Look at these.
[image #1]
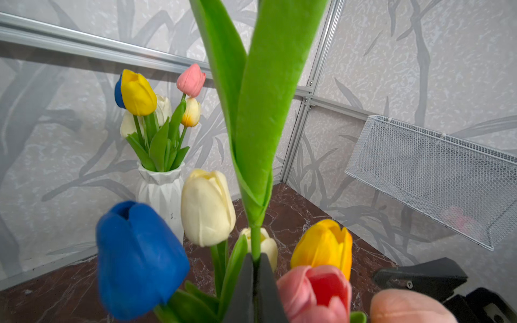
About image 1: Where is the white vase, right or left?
Left.

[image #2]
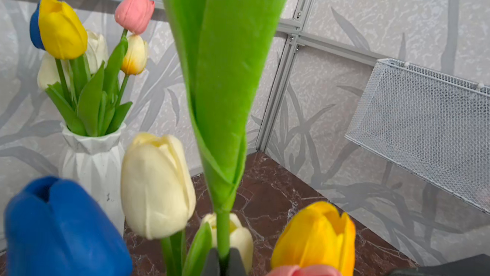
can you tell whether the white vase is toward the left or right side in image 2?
Left.

